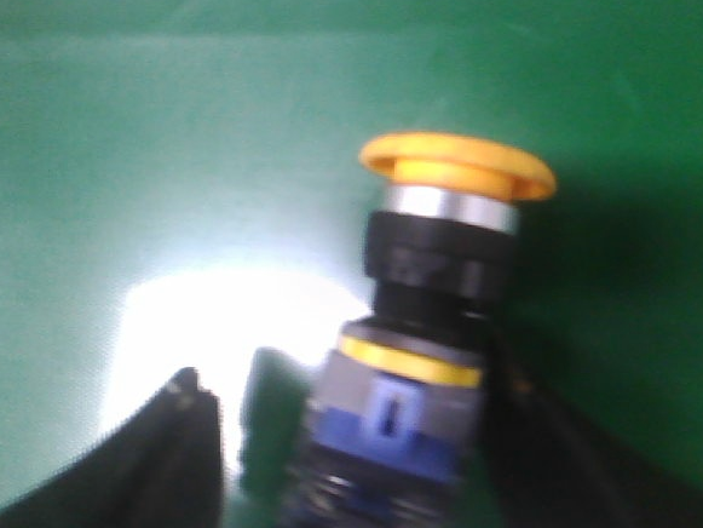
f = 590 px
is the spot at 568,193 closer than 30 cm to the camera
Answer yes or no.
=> Yes
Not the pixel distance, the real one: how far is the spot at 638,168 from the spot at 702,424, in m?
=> 0.055 m
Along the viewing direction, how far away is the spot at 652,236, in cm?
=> 13.0 cm
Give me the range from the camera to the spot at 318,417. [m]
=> 0.095 m
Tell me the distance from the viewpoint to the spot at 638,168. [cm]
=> 13.2 cm
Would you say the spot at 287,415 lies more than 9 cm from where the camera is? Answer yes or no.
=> Yes
